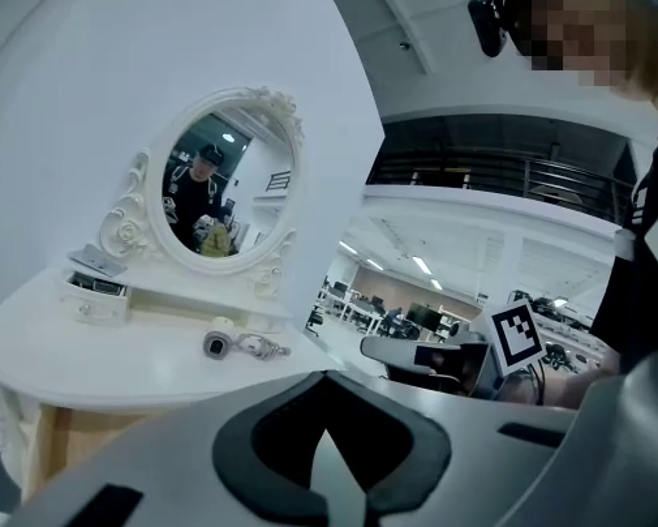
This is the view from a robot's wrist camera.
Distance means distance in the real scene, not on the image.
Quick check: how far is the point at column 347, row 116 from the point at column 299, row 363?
roughly 1.12 meters

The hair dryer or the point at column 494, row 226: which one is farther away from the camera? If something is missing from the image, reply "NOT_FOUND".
The farther one is the point at column 494, row 226.

